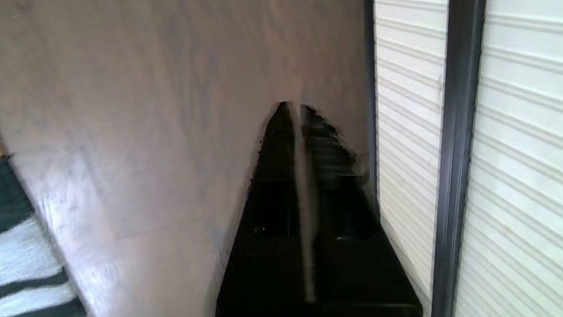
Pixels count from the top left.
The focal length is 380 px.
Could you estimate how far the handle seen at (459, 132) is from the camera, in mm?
294 mm.
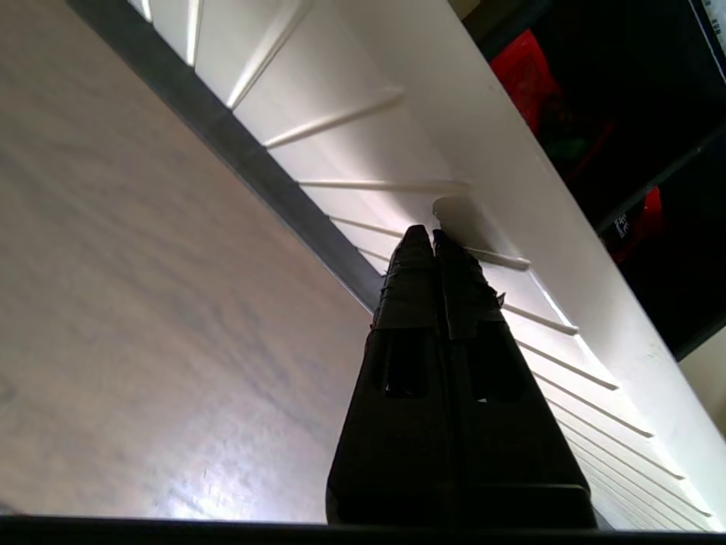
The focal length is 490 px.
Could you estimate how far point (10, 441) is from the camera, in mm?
448 mm.
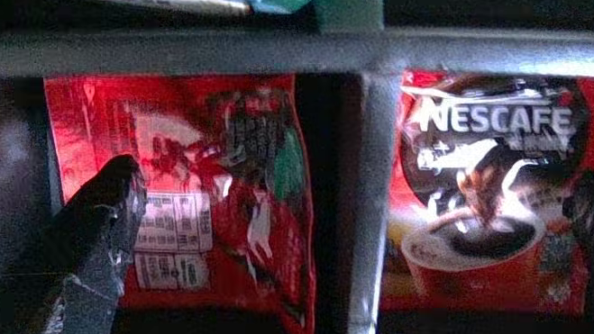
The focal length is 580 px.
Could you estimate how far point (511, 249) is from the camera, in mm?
151 mm.
